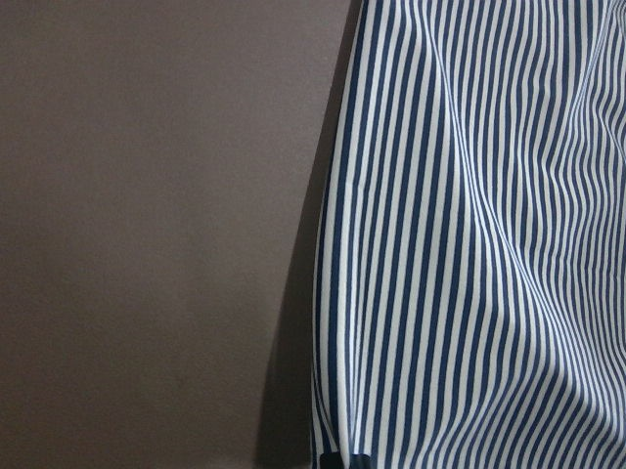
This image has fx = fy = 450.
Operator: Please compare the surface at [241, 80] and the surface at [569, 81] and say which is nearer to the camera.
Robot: surface at [241, 80]
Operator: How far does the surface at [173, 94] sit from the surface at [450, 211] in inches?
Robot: 4.8
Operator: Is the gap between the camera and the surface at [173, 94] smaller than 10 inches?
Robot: Yes
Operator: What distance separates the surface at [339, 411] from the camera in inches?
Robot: 5.9
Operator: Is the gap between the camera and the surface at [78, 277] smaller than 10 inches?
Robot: Yes
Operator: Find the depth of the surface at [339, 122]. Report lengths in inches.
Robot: 7.6
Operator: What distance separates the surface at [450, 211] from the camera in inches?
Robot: 7.7
